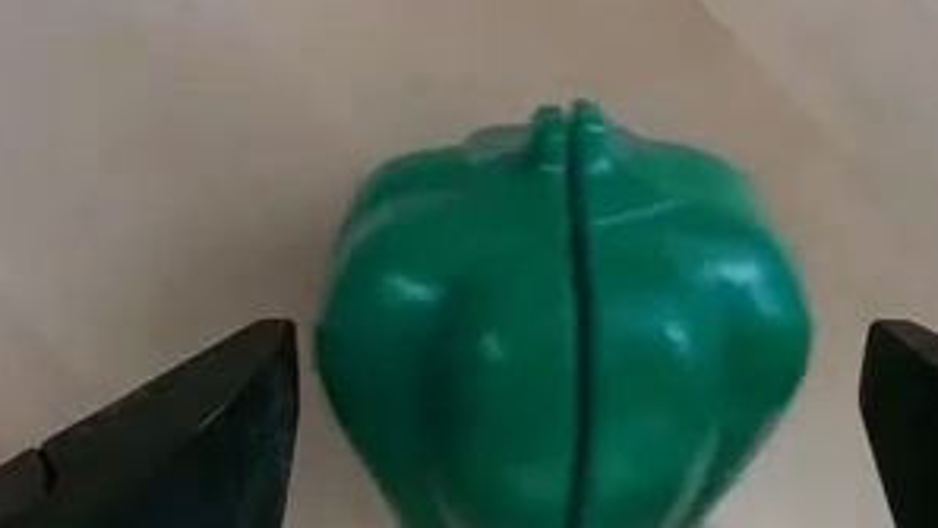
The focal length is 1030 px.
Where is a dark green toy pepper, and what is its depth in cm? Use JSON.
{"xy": [570, 324], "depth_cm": 9.1}
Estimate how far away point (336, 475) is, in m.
0.138
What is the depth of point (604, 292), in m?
0.091
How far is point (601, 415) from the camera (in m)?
0.091
